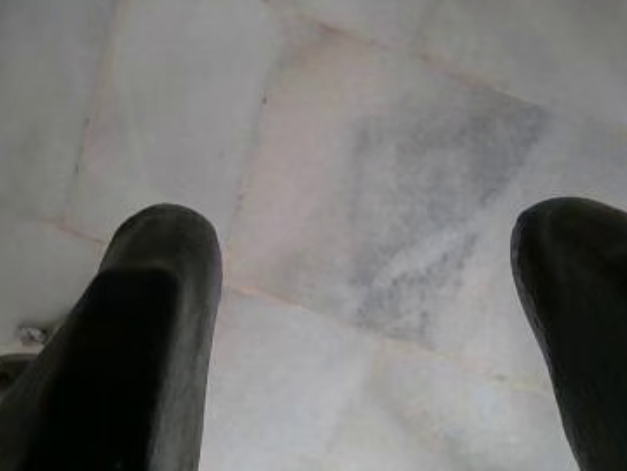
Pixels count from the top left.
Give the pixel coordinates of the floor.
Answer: x=399, y=46
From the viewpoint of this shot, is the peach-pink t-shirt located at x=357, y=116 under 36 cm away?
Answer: I can't spot any peach-pink t-shirt.
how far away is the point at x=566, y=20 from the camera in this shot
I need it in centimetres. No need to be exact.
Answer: 71 cm
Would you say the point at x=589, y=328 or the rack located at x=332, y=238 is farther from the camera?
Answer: I don't see a rack.
